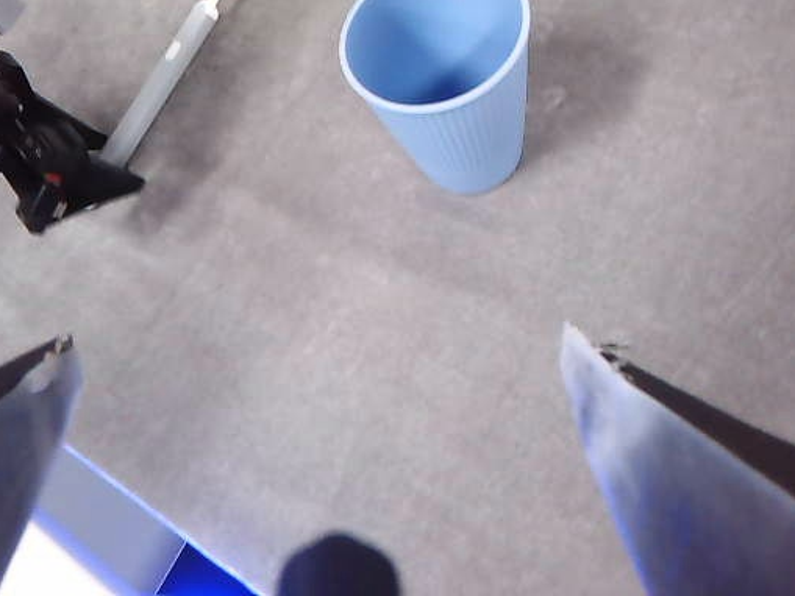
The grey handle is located 0.394 metres from the end effector's fingertips.
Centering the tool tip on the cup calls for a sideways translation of 0.053 metres right.
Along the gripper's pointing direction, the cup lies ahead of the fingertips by 0.236 metres.
